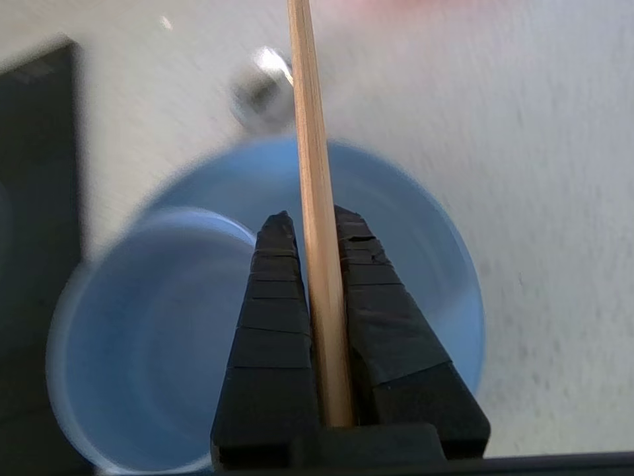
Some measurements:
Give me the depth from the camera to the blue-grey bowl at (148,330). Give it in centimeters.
22.5 centimeters.
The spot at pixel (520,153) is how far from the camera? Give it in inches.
9.4 inches.
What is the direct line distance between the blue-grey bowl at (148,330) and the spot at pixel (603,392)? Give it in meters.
0.213 meters.
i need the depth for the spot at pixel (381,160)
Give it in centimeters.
22.5 centimeters.
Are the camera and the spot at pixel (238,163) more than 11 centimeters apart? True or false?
True.
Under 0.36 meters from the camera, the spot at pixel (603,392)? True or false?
True.
